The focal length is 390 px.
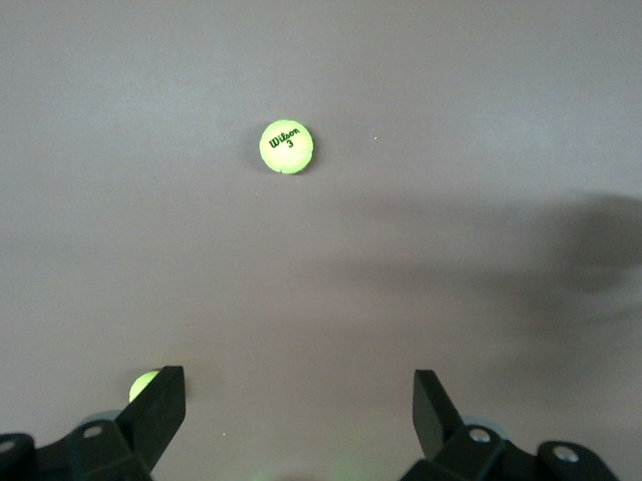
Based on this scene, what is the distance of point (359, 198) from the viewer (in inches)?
21.98

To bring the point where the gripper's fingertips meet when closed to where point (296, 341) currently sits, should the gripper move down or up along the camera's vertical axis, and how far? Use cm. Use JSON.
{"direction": "down", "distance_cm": 8.8}

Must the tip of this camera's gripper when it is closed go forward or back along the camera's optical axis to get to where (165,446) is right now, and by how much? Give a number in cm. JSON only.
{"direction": "back", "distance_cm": 2.9}

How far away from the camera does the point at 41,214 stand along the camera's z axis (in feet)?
1.81

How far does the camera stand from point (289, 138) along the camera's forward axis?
1.573ft

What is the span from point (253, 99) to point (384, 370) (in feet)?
1.48

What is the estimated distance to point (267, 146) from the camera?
1.593ft

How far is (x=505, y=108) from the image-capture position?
535mm

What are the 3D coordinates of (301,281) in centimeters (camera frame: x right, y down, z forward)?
(-3.4, 5.4, 58.4)

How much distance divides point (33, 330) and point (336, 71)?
0.59 m

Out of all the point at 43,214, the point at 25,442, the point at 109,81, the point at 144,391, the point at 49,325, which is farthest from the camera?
the point at 49,325

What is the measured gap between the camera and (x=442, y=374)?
626mm

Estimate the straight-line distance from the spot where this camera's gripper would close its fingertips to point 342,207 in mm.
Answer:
415

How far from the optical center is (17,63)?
0.51 metres

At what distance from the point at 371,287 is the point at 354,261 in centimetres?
4.9

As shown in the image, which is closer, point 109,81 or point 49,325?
point 109,81

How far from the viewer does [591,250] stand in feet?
1.92

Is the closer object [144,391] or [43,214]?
[144,391]

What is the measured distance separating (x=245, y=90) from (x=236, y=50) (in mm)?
51

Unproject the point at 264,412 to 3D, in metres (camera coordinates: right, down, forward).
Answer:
(-0.098, 0.275, 0.634)

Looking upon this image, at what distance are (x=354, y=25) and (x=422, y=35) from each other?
9.1cm

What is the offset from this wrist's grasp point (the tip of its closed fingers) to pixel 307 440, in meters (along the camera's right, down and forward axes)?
(-0.018, 0.266, 0.484)

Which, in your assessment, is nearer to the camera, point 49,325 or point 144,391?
point 144,391

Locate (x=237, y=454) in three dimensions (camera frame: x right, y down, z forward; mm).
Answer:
(-147, 354, 651)

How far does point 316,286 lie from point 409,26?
37.9 centimetres

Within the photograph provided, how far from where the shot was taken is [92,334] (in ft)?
1.95

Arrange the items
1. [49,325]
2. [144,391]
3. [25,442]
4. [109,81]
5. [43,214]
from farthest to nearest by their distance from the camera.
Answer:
[49,325] > [43,214] > [109,81] > [144,391] > [25,442]
